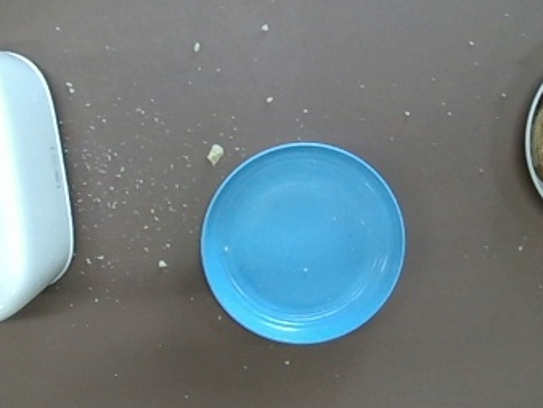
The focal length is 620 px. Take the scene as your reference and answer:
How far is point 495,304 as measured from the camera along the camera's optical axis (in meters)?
0.662

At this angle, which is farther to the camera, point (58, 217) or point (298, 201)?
point (298, 201)

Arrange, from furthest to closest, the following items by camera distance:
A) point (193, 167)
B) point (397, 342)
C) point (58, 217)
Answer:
point (397, 342), point (193, 167), point (58, 217)

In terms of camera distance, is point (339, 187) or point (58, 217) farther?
point (339, 187)

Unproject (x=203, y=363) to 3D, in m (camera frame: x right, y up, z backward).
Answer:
(-0.071, -0.164, -0.638)

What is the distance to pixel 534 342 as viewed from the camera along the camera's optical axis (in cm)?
67.1

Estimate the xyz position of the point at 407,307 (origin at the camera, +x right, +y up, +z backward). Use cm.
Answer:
(13.7, -10.6, -65.3)

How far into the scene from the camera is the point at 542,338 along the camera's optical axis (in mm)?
671

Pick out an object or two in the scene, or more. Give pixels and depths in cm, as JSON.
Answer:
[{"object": "blue plate", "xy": [306, 241], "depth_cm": 62.7}, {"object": "white toaster", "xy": [12, 171], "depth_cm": 44.5}]

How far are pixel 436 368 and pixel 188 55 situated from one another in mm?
407

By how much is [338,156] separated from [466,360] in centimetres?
25.6

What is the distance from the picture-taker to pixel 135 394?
635 mm

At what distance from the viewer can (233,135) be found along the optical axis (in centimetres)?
61.3

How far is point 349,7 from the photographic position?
61.0 centimetres

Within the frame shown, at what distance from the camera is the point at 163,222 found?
61.6 centimetres

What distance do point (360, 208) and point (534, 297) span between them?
208 mm

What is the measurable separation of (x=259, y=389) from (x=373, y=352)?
0.406ft

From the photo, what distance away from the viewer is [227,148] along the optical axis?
2.014 feet
